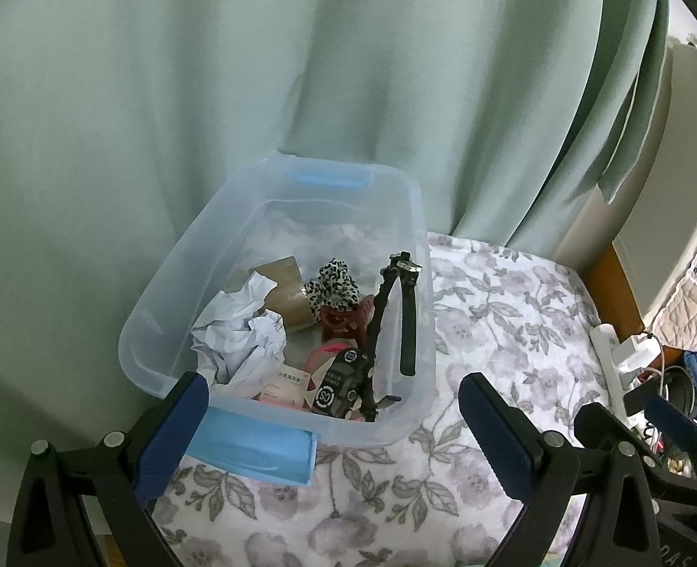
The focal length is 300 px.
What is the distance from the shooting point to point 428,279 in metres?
0.232

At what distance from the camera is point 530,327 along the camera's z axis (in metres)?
0.407

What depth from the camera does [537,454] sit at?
0.059m

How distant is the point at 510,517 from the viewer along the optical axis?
0.225 m

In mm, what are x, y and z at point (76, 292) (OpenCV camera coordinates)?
(-289, 9, 226)

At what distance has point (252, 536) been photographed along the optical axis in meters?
0.207

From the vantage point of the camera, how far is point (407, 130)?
1.175ft

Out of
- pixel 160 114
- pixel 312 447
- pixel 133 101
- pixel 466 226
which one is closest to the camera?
pixel 312 447

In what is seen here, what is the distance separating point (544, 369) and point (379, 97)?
43.0cm

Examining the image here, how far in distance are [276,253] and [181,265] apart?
9.25 inches

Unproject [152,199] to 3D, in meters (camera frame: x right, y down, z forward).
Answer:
(-0.238, -0.104, 0.305)

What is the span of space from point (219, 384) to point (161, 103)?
1.127 feet

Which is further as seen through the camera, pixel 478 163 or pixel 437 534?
pixel 478 163

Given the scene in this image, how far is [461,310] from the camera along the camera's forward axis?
42.0 centimetres

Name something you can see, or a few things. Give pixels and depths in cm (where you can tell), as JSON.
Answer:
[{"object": "black watch", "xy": [407, 315], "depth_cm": 18.7}, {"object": "clear plastic bin", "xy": [175, 265]}, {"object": "black toy car", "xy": [341, 384], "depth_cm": 25.1}, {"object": "red hair clip", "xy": [346, 322], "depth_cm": 35.8}, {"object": "leopard scrunchie", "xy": [336, 287], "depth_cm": 36.9}, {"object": "brown tape roll", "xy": [289, 290], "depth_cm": 31.4}]

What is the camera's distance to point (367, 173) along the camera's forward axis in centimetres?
35.2

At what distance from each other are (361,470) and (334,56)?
473 mm

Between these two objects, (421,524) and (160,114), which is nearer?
(421,524)
